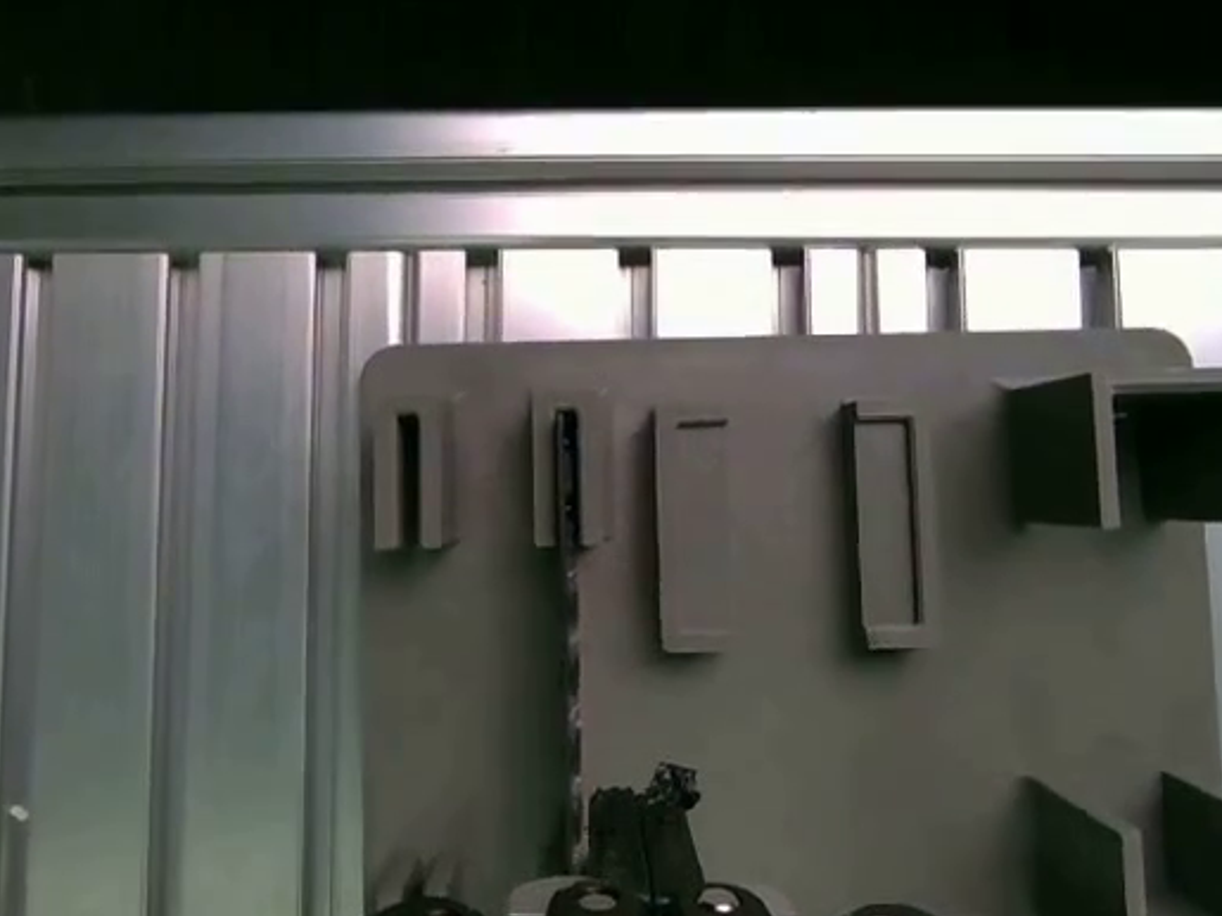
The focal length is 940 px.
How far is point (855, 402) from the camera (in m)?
0.223
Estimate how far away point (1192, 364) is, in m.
0.232
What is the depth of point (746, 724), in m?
0.227
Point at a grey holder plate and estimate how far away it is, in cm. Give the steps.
Position in the image: (895, 587)
Edge pixels: (366, 653), (1211, 644)
Apparent span = √((1211 − 366)² + (653 − 644)²) = 845 px
True span ≈ 20.7 cm
Depth = focal length × true span ÷ apparent span = 940 × 20.7 ÷ 845 = 23.0 cm
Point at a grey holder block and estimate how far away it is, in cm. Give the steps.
Position in the image: (890, 485)
Edge pixels: (886, 405), (898, 649)
Apparent span = √((898 − 886)² + (649 − 405)²) = 244 px
True span ≈ 5.7 cm
Depth = focal length × true span ÷ apparent span = 940 × 5.7 ÷ 244 = 22.0 cm
